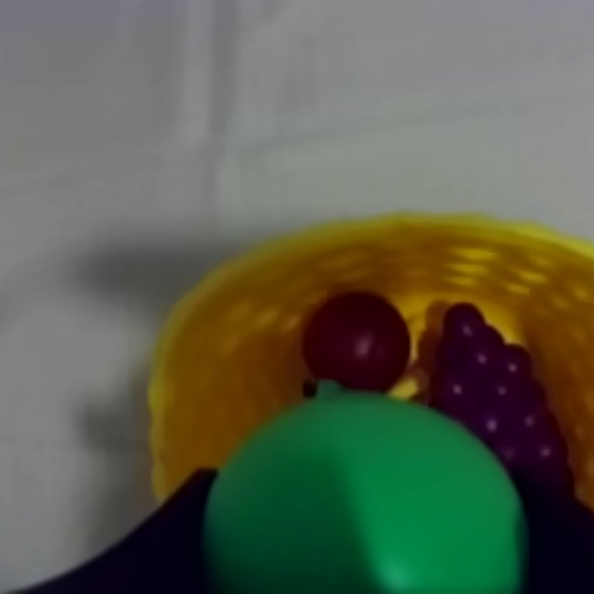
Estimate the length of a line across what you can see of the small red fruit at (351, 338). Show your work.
Real size ≈ 5.2 cm
Edge pixels: (303, 329), (410, 350)
Apparent size = √((410 − 303)² + (350 − 329)²) = 109 px
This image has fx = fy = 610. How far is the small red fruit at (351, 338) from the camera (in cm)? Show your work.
Distance from the camera = focal length × real size / apparent size = 610 × 5.2 / 109 = 29.1 cm
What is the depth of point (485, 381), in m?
0.279
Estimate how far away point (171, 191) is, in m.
0.350
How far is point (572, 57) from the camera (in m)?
0.306
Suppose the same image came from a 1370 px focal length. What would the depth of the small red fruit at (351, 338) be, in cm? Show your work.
Distance from the camera = focal length × real size / apparent size = 1370 × 5.2 / 109 = 65.4 cm
